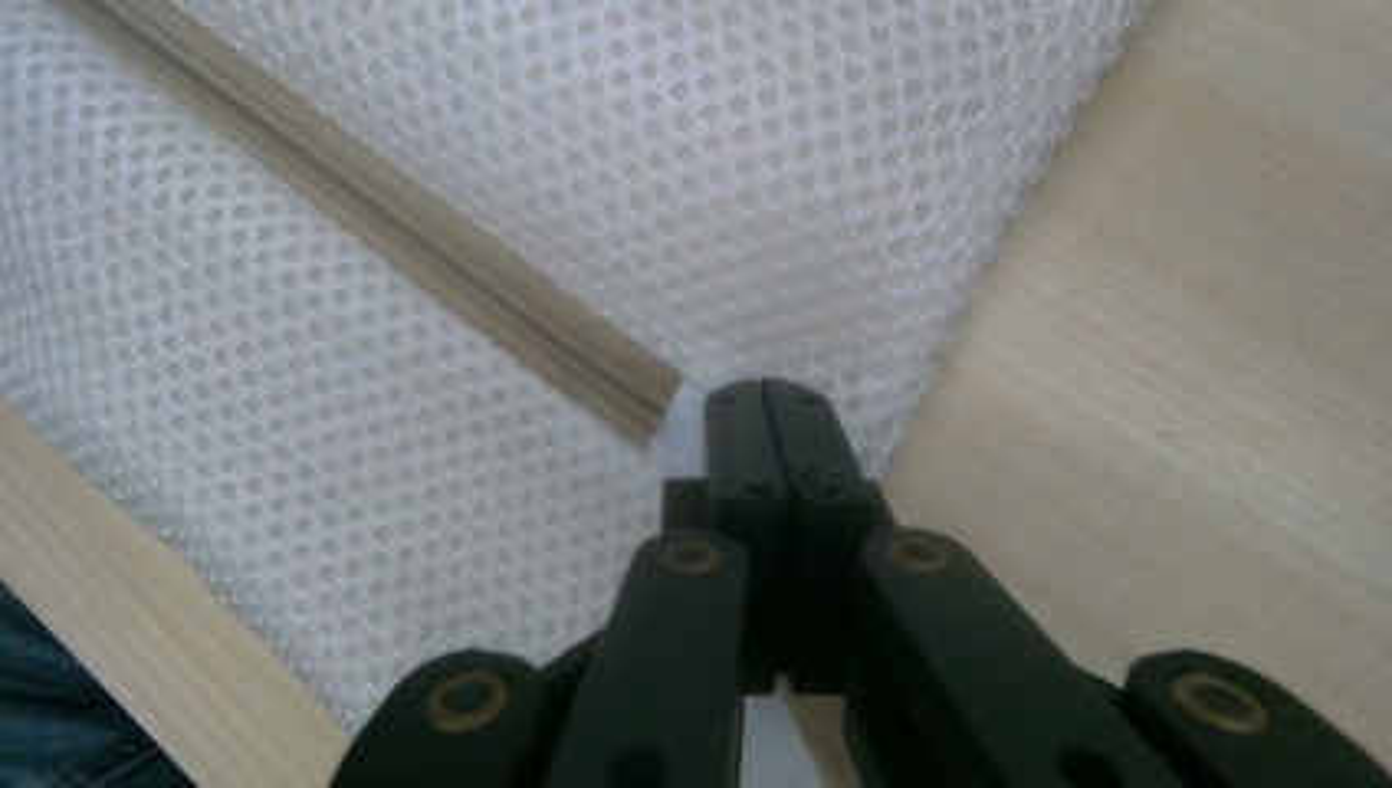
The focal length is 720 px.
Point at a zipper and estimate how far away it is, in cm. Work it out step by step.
Location: (408, 244)
Edge pixels: (372, 241), (416, 184)
Apparent span = sqrt((416 - 372)**2 + (241 - 184)**2) = 72 px
True span ~ 1.1 cm
Distance = focal length * true span / apparent span = 720 * 1.1 / 72 = 11.0 cm
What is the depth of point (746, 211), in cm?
11.0
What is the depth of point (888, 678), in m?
0.061
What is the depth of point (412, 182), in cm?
10.6
